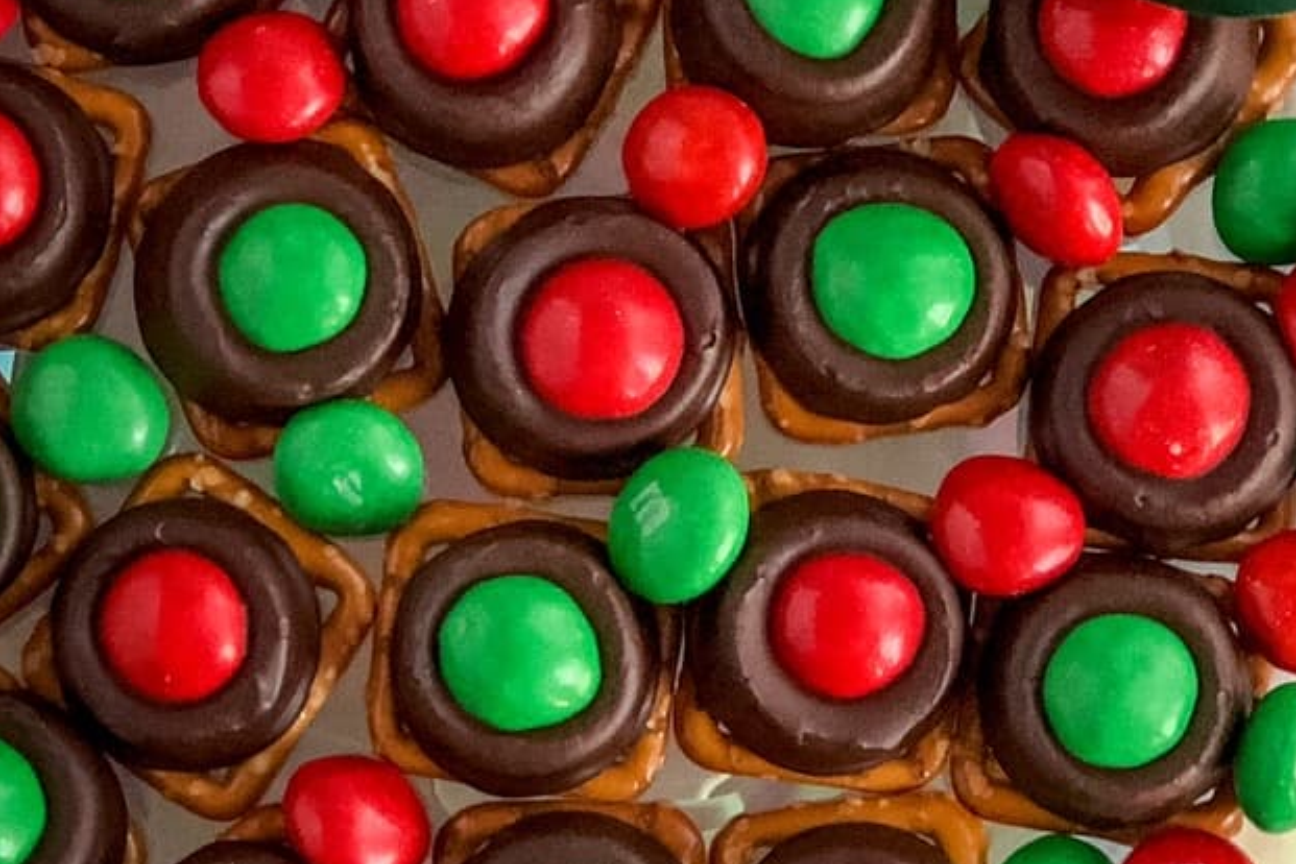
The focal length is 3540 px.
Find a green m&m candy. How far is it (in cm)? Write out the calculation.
Position in the image: (892, 278)
Edges: (810, 251), (971, 307)
Apparent span = √((971 - 810)² + (307 - 251)²) = 170 px
Real span ≈ 1.4 cm
Depth = focal length × real span / apparent span = 3540 × 1.4 / 170 = 29.2 cm
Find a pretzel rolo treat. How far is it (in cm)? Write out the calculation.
Position in the image: (1125, 74)
Edges: (973, 28), (1263, 117)
Apparent span = √((1263 - 973)² + (117 - 28)²) = 303 px
Real span ≈ 2.5 cm
Depth = focal length × real span / apparent span = 3540 × 2.5 / 303 = 29.2 cm
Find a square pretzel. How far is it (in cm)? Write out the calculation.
Position in the image: (426, 303)
Edges: (268, 456), (389, 147)
Apparent span = √((389 - 268)² + (456 - 147)²) = 332 px
Real span ≈ 2.7 cm
Depth = focal length × real span / apparent span = 3540 × 2.7 / 332 = 28.8 cm
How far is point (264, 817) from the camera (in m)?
0.293
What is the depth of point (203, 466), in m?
0.294
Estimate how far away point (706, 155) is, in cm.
28.2
